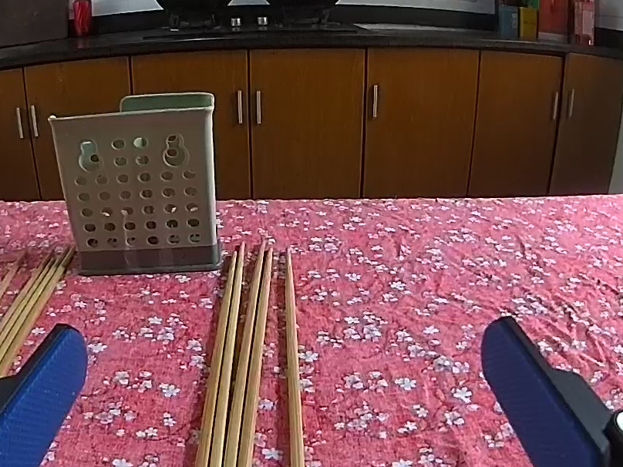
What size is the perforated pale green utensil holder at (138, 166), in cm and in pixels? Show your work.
True size: about 15.8 cm
Edges: (131, 95), (138, 273)
Apparent size = sqrt((138 - 131)^2 + (273 - 95)^2) = 178 px
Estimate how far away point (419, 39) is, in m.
1.496
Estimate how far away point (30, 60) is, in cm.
138.7
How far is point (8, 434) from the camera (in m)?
0.070
